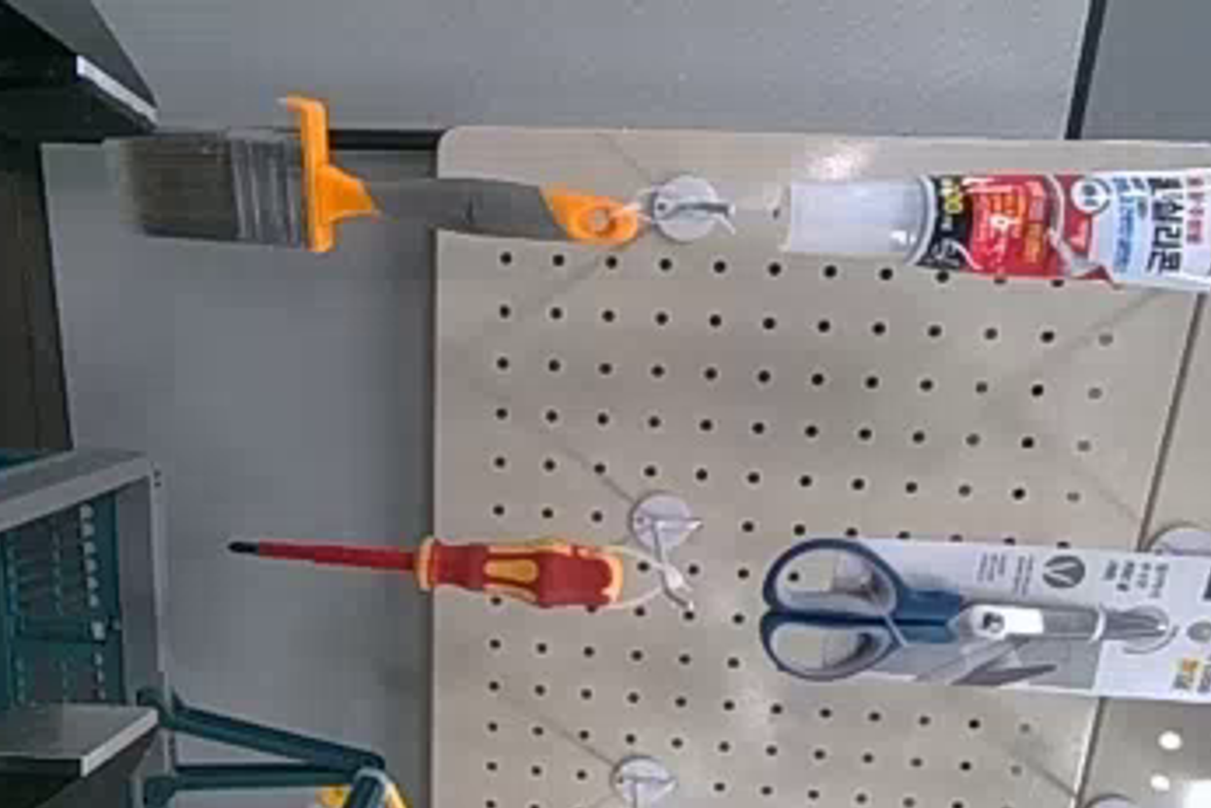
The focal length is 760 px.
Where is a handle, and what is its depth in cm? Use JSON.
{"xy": [470, 204], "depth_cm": 34.5}
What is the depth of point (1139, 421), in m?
0.40
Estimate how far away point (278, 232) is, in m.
0.35
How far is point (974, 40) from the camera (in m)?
0.41
